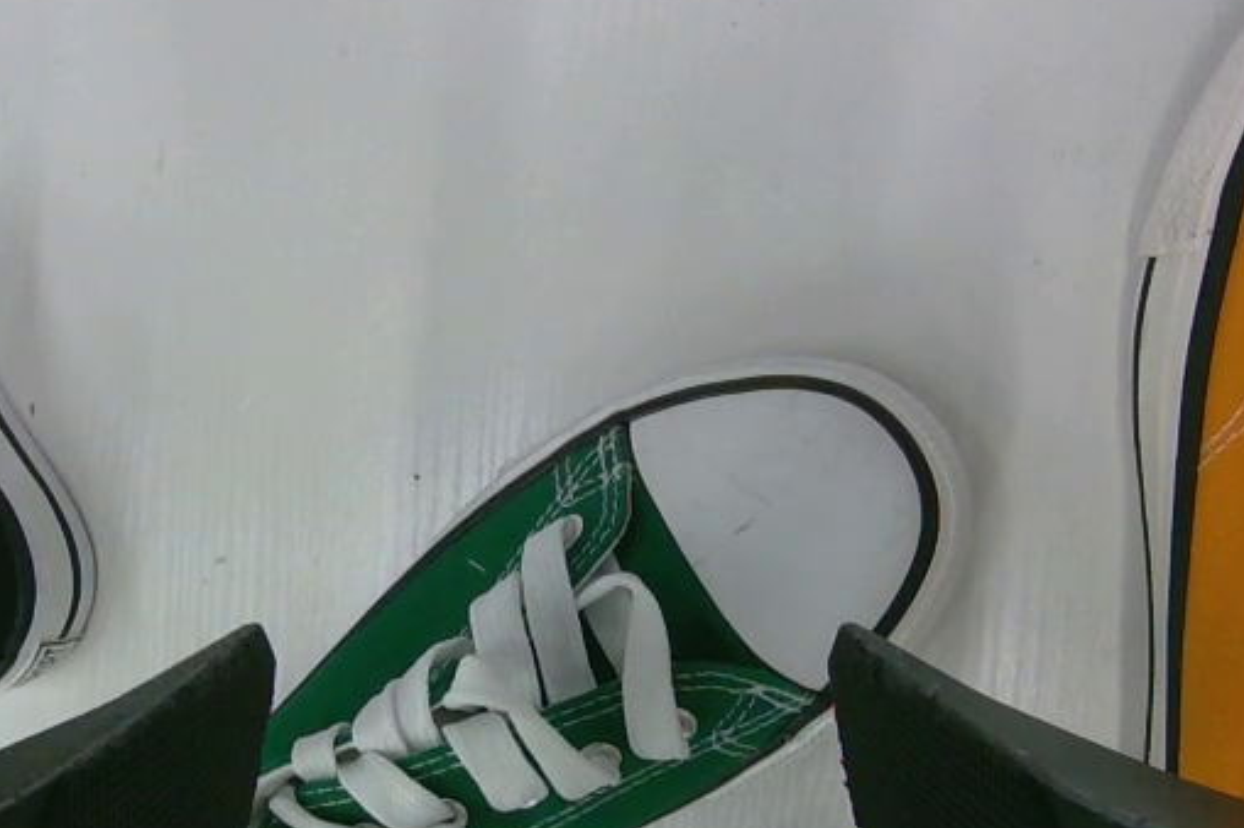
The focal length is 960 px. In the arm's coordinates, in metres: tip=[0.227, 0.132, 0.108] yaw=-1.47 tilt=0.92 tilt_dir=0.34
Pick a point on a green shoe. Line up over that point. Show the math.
Green shoe: at (566, 743)
Where the gripper would land: (619, 619)
Offset right in the picture ≈ -0.007 m
Offset up in the picture ≈ -0.023 m
Picture right, in the arm's axes = (cos(yaw), sin(yaw)) = (cos(-1.47), sin(-1.47)) = (0.101, -0.995)
Picture up, in the arm's axes = (-sin(yaw), cos(yaw)) = (0.995, 0.101)
Move = offset right · picture right + offset up · picture up = -0.007 · (0.101, -0.995) + (-0.023) · (0.995, 0.101) = (-0.024, 0.005) m
Target = tip + move = (0.227, 0.132) + (-0.024, 0.005) = (0.203, 0.137) m
Length of the move = √((-0.024)² + 0.005²) = 0.025 m
Lined up before the move (within 0.02 m)? 0.025 ≥ 0.02, so no
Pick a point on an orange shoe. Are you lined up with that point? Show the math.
Orange shoe: at (1240, 334)
Where the gripper would land: (619, 619)
Offset right in the picture ≈ 0.118 m
Offset up in the picture ≈ 0.055 m
Picture right, in the arm's axes = (cos(yaw), sin(yaw)) = (cos(-1.47), sin(-1.47)) = (0.101, -0.995)
Picture up, in the arm's axes = (-sin(yaw), cos(yaw)) = (0.995, 0.101)
Move = offset right · picture right + offset up · picture up = 0.118 · (0.101, -0.995) + 0.055 · (0.995, 0.101) = (0.067, -0.112) m
Target = tip + move = (0.227, 0.132) + (0.067, -0.112) = (0.294, 0.020) m
Length of the move = √(0.067² + (-0.112)²) = 0.131 m
Lined up (within 0.02 m)? 0.131 ≥ 0.02, so no
